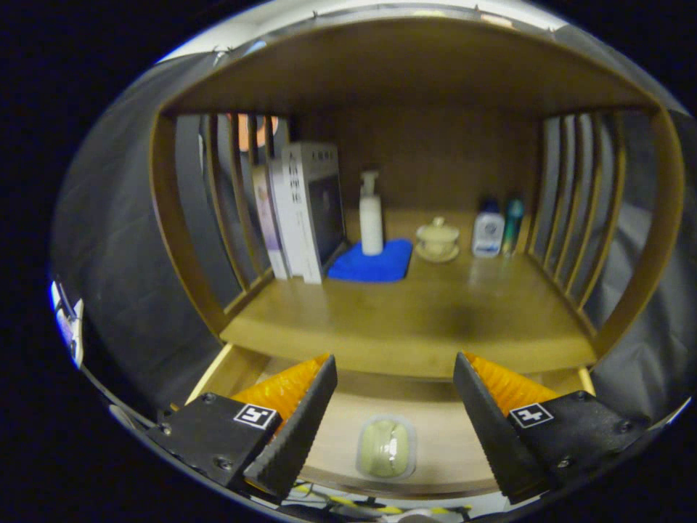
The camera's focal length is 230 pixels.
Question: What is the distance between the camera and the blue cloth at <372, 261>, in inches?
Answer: I'd estimate 17.0in.

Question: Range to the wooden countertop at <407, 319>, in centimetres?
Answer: Close to 29.8cm.

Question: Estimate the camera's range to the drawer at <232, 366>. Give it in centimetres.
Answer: Approximately 29.7cm.

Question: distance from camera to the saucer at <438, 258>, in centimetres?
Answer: That's 41.7cm.

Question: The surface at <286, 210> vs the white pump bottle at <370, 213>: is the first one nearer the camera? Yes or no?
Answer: Yes.

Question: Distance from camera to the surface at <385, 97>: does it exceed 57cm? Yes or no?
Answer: No.

